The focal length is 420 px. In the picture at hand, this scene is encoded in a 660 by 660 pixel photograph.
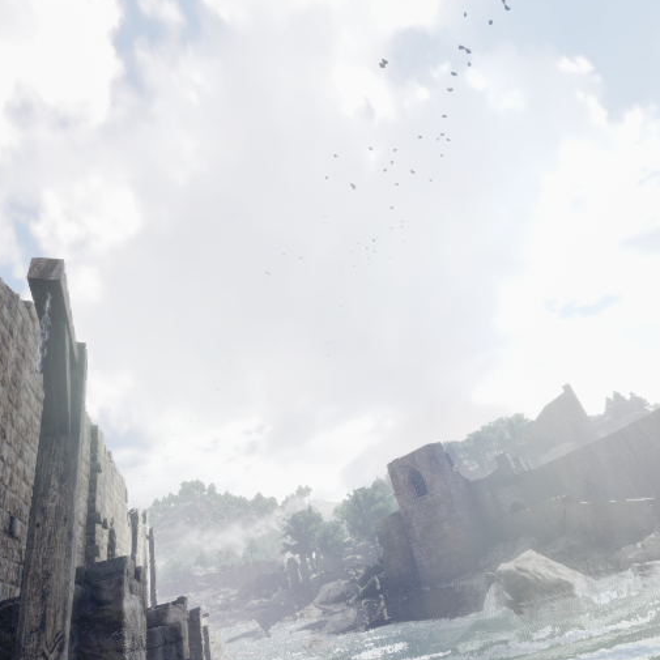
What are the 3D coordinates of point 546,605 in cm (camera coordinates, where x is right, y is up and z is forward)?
(1046, -1331, 1901)

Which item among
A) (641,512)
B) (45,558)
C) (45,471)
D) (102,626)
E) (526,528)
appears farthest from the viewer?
(526,528)

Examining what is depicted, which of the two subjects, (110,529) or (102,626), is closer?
(102,626)

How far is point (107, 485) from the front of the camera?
18417mm

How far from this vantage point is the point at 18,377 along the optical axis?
31.9 feet

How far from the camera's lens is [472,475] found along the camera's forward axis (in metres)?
76.1

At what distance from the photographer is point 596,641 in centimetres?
1648

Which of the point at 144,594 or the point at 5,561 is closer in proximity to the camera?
the point at 144,594

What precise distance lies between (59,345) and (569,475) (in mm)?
46250

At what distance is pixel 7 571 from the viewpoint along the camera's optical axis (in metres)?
8.48

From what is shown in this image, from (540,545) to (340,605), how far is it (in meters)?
22.3

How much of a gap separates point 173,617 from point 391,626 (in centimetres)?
2427

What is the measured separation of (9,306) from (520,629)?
917 inches

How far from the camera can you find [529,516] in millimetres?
32727

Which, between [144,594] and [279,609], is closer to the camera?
[144,594]

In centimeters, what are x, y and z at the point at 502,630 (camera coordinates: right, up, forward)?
(794, -1383, 1815)

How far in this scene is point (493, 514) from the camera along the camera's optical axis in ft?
125

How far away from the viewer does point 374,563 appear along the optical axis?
4549cm

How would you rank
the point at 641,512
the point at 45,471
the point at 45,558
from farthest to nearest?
1. the point at 641,512
2. the point at 45,471
3. the point at 45,558

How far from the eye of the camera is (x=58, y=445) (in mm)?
3513

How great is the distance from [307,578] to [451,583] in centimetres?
3349

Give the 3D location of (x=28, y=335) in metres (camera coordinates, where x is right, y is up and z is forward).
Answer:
(-7.32, -0.19, 10.53)

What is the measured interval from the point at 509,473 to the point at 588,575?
21.5 meters
